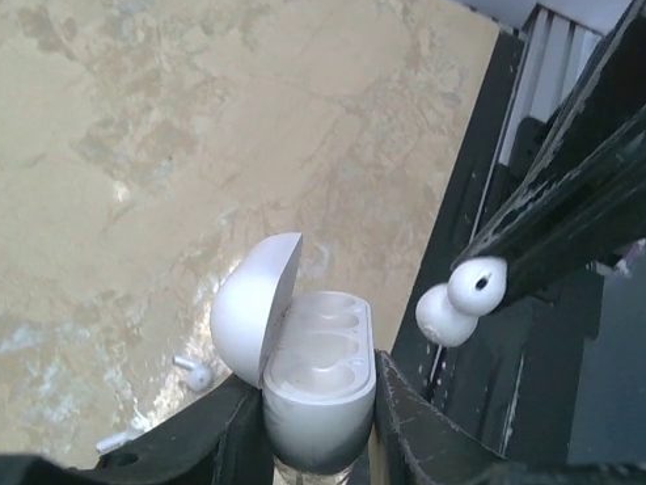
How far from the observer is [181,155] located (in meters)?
0.435

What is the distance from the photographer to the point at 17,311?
0.353 m

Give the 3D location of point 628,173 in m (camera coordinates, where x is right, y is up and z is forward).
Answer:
(0.058, 0.013, 0.094)

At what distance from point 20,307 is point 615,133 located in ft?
1.228

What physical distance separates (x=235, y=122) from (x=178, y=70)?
0.075 metres

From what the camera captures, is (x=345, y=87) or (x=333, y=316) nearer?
(x=333, y=316)

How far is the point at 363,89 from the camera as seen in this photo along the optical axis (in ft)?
1.671

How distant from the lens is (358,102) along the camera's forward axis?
50.1cm

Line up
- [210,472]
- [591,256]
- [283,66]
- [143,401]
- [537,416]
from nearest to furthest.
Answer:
[210,472] < [591,256] < [143,401] < [537,416] < [283,66]

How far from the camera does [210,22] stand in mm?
512

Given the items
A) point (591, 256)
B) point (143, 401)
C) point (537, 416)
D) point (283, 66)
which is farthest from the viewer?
point (283, 66)

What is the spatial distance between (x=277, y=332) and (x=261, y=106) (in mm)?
391

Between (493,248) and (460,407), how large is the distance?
290mm

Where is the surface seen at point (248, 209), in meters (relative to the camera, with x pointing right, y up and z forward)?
(-0.060, 0.027, 0.423)

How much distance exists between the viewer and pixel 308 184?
17.53 inches

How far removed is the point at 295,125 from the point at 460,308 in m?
0.379

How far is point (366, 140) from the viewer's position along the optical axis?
48.0 centimetres

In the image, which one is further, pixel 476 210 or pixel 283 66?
pixel 283 66

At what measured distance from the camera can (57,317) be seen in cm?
35.5

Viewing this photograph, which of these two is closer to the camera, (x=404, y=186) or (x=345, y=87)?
(x=404, y=186)

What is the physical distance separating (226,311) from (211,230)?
315 mm

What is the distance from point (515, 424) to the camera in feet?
1.213

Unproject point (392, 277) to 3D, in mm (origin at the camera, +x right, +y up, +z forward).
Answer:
(57, -29, 419)
